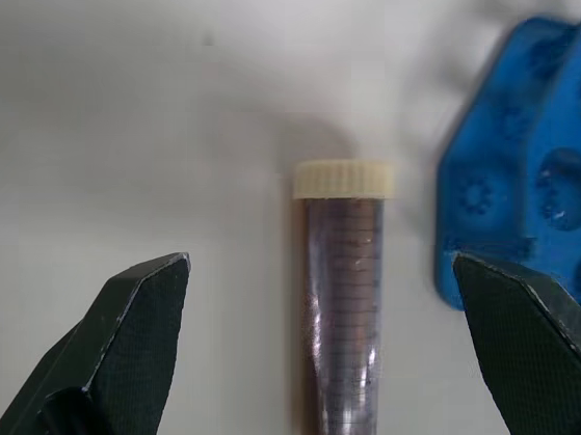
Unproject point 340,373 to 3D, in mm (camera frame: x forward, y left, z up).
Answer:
(146, -18, -56)

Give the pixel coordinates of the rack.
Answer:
(535, 186)

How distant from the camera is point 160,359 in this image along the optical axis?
80 mm

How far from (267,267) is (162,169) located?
0.053m

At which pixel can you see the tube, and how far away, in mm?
(345,323), 145 mm

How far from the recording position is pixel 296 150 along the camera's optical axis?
158 mm

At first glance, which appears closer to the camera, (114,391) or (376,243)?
(114,391)

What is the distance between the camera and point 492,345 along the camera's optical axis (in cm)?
8.4

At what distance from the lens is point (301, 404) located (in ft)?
0.537

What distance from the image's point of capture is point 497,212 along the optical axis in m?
0.164

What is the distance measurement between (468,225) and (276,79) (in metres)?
0.097

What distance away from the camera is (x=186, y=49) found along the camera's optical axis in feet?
0.472

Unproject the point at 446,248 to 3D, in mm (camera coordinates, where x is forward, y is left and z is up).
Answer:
(173, -66, -13)

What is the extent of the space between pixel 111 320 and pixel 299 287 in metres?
0.103

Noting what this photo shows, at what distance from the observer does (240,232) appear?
0.153 metres

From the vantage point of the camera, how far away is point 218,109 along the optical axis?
14.8 centimetres

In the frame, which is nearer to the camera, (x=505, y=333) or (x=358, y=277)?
(x=505, y=333)

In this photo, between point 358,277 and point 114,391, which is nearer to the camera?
point 114,391
